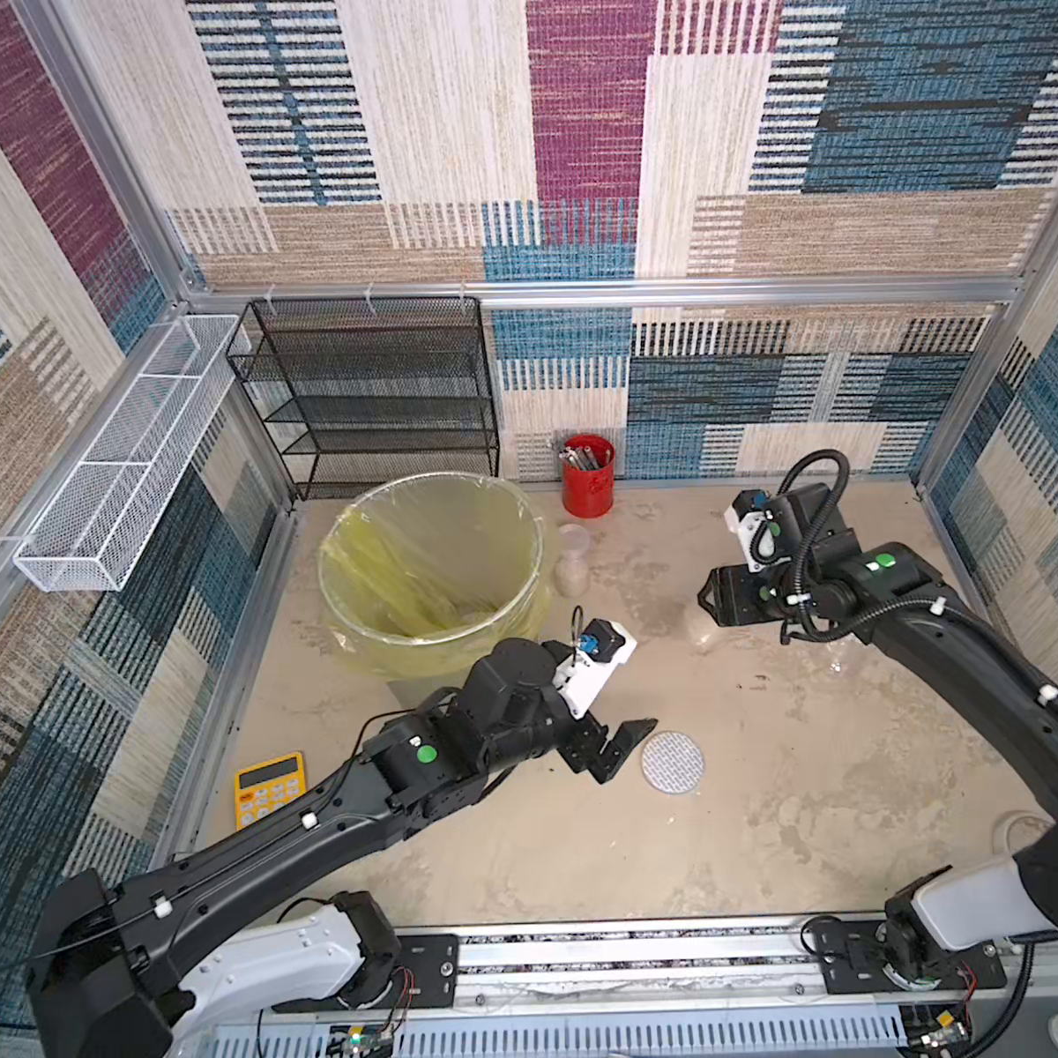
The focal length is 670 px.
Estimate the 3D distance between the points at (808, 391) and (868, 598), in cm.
67.6
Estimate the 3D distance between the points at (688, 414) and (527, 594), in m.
0.56
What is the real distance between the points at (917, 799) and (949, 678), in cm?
45.5
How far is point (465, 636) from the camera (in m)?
0.71
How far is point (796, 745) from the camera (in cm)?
92.2
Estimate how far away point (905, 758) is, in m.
0.91
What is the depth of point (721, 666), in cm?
100.5
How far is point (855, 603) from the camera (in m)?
0.56
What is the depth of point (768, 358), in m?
1.08
